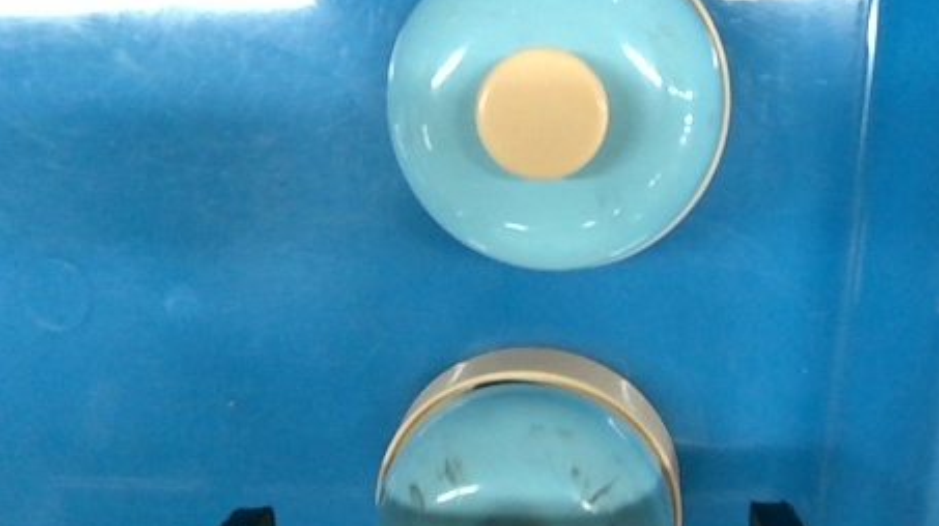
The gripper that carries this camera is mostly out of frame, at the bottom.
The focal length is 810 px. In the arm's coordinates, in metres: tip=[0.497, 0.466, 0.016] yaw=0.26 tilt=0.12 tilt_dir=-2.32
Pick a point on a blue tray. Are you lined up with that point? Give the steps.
Blue tray: at (181, 295)
Going straight down, the gripper lands at: (513, 518)
Gap right in the image ≈ -0.075 m
Gap up in the image ≈ 0.043 m
Image right, in the arm's axes = (cos(yaw), sin(yaw)) = (cos(0.26), sin(0.26)) = (0.966, 0.257)
Image up, in the arm's axes = (-sin(yaw), cos(yaw)) = (-0.257, 0.966)
Move = gap right × image right + gap up × image up = -0.075 × (0.966, 0.257) + 0.043 × (-0.257, 0.966) = (-0.084, 0.022) m
New position = tip + move = (0.497, 0.466) + (-0.084, 0.022) = (0.413, 0.488) m
Distance to move = √((-0.084)² + 0.022²) = 0.087 m
Lined up (within 0.02 m)? 0.087 ≥ 0.02, so no
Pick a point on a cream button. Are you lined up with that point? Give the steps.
Cream button: at (542, 114)
Going straight down, the gripper lands at: (513, 518)
Gap right in the image ≈ 0.012 m
Gap up in the image ≈ 0.083 m
Image right, in the arm's axes = (cos(yaw), sin(yaw)) = (cos(0.26), sin(0.26)) = (0.966, 0.257)
Image up, in the arm's axes = (-sin(yaw), cos(yaw)) = (-0.257, 0.966)
Move = gap right × image right + gap up × image up = 0.012 × (0.966, 0.257) + 0.083 × (-0.257, 0.966) = (-0.010, 0.083) m
New position = tip + move = (0.497, 0.466) + (-0.010, 0.083) = (0.487, 0.549) m
Distance to move = √((-0.010)² + 0.083²) = 0.084 m
Lined up (within 0.02 m)? 0.084 ≥ 0.02, so no
